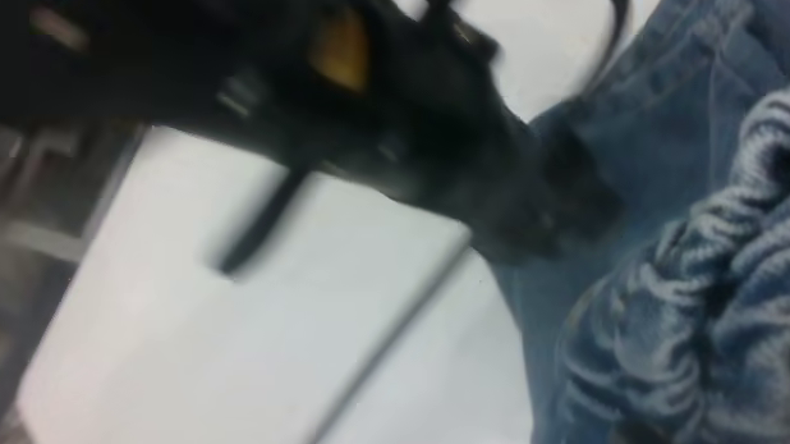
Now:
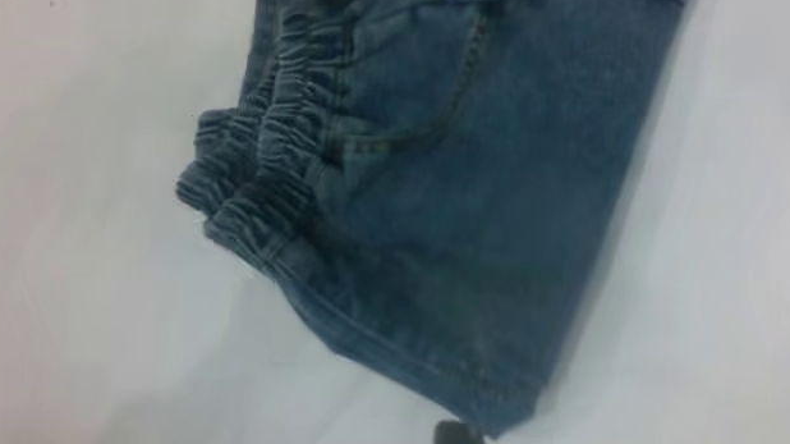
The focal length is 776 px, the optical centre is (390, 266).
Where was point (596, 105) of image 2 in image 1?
out of view
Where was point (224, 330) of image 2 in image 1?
out of view
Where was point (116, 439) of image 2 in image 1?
out of view
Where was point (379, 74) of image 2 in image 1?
out of view
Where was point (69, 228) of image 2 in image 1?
[333, 364]
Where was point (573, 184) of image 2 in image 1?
out of view
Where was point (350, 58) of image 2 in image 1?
out of view
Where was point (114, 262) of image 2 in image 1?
[374, 433]
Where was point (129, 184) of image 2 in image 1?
[427, 343]
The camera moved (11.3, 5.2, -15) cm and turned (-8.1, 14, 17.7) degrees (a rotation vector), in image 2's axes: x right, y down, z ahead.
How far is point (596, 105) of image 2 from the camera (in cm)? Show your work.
In image 1: out of view, so can't triangulate
Depth ≈ 37.3 cm
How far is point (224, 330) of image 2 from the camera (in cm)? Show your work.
In image 1: out of view, so can't triangulate
Depth ≈ 53.8 cm
